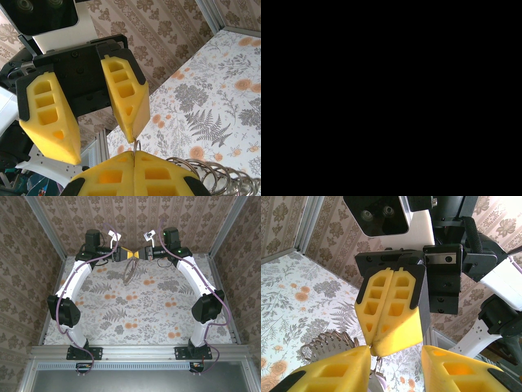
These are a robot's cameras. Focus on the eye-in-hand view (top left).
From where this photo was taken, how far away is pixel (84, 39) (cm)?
About 13.7 cm.

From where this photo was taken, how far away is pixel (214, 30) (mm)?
About 700 mm.

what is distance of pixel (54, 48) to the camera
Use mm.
About 134 mm.

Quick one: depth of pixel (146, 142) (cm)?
About 59.5 cm.

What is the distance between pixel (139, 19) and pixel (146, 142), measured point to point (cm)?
About 47.5 cm.

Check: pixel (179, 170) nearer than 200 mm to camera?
Yes.

